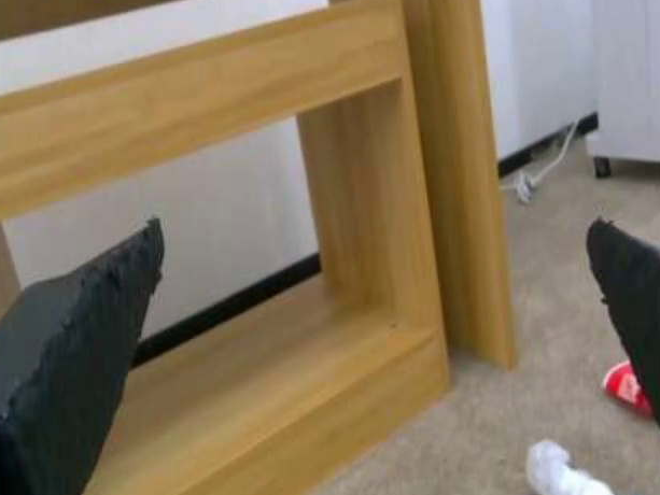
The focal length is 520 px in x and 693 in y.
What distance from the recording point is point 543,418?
73.0cm

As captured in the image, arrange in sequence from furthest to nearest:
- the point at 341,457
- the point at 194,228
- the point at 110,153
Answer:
the point at 194,228 → the point at 341,457 → the point at 110,153

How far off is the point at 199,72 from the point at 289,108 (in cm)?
11.5

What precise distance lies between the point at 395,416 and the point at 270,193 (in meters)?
0.646

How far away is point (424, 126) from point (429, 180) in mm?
70

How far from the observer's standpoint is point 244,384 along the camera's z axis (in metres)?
0.821

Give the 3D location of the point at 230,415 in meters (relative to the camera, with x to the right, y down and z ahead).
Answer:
(-0.142, 0.182, 0.754)

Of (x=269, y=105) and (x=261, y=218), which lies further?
(x=261, y=218)

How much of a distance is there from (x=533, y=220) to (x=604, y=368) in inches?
23.63

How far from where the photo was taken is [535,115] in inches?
69.79

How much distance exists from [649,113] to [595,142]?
0.169m

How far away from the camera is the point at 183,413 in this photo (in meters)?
0.794

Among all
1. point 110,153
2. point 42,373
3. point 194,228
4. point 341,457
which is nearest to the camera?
point 42,373

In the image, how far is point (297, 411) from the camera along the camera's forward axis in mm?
722

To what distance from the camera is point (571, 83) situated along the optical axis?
184.4 cm

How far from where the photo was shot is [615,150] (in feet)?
4.578

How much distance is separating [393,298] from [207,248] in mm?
543

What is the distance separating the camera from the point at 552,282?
1.043m

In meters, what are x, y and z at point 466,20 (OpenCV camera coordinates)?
(0.191, -0.238, 0.725)

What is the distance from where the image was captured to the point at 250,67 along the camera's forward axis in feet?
2.055

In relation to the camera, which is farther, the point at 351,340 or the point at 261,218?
the point at 261,218

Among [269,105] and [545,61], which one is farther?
[545,61]

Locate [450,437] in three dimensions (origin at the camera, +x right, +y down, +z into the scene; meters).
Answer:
(0.173, 0.204, 0.746)
